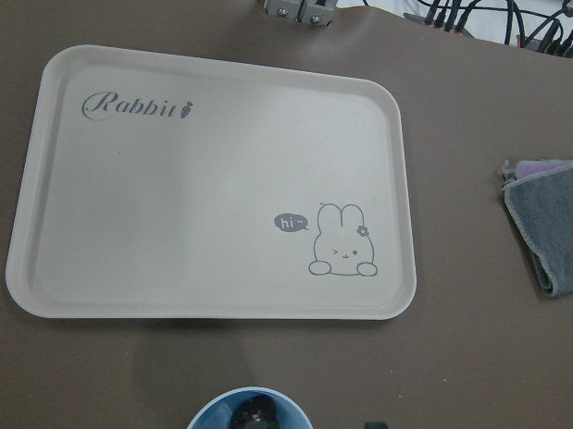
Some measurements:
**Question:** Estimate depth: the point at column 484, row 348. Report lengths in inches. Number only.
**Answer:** 14.3

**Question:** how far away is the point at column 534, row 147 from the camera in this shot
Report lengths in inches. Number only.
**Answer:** 17.4

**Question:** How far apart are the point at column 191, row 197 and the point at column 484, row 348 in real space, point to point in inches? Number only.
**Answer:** 10.9

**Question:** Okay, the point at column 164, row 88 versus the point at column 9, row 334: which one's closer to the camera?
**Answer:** point at column 9, row 334

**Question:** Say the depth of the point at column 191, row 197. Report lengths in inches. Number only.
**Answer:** 13.6

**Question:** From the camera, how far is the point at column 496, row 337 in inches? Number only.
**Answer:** 14.5

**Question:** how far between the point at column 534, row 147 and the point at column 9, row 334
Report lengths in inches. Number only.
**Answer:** 19.3

